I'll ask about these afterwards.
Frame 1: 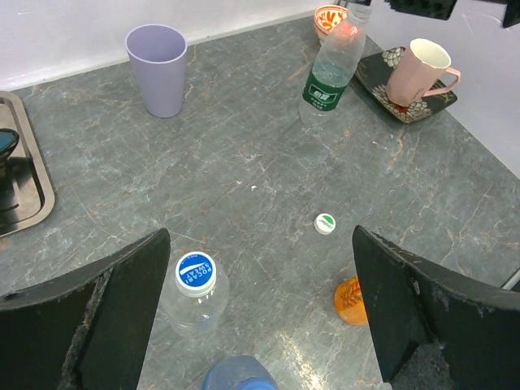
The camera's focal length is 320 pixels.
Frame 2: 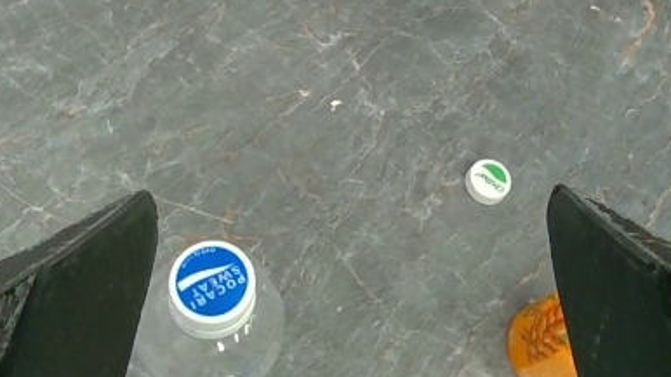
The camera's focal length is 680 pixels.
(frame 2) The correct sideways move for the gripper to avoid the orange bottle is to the left.
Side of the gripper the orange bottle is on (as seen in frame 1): right
